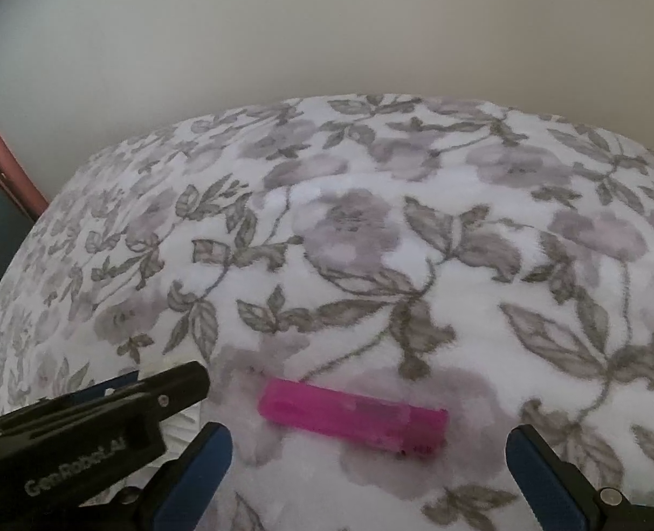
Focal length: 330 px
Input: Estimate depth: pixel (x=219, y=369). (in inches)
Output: Estimated at 6.5 inches.
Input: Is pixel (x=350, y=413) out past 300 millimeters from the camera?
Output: no
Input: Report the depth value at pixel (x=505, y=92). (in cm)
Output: Estimated at 27.6 centimeters.
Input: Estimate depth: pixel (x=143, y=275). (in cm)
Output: 23.7 centimeters from the camera.
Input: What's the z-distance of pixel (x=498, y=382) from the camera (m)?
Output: About 0.121 meters from the camera.
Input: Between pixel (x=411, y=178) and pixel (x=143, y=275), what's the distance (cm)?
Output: My estimate is 21.3 centimeters.
